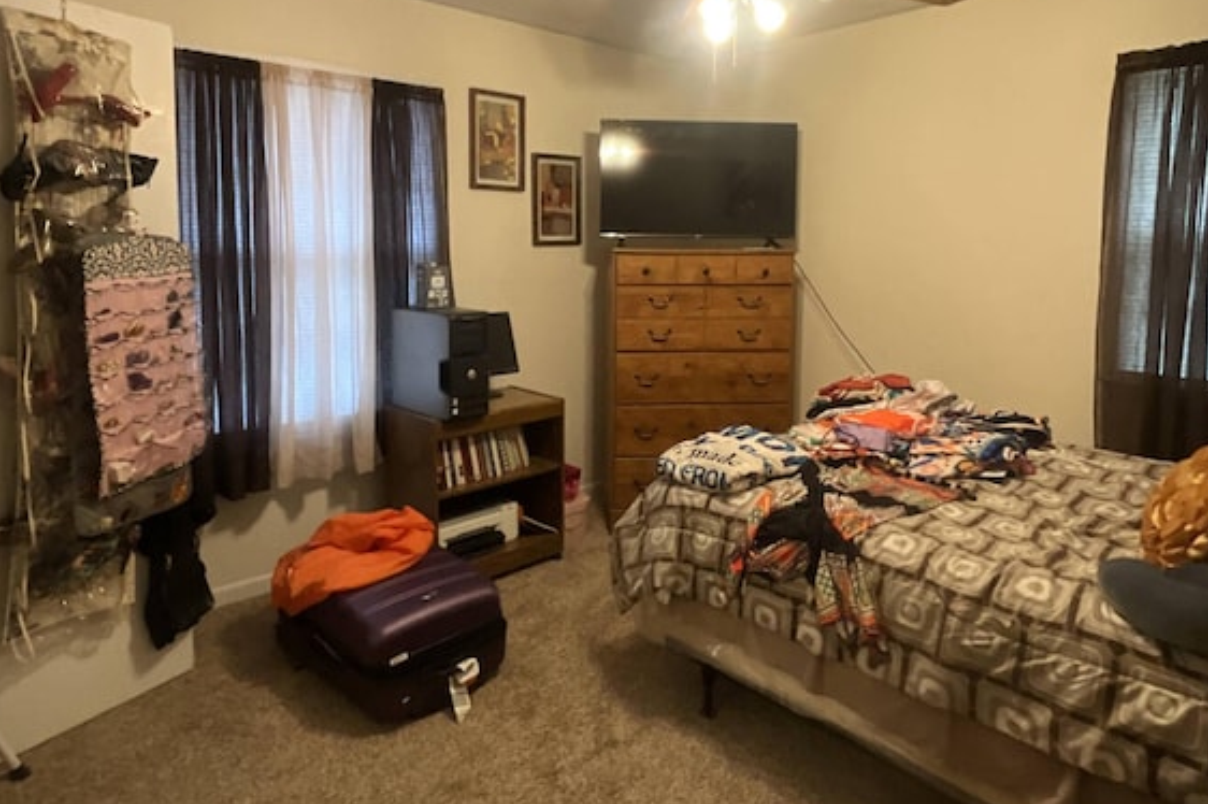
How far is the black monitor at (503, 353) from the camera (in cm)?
331.1
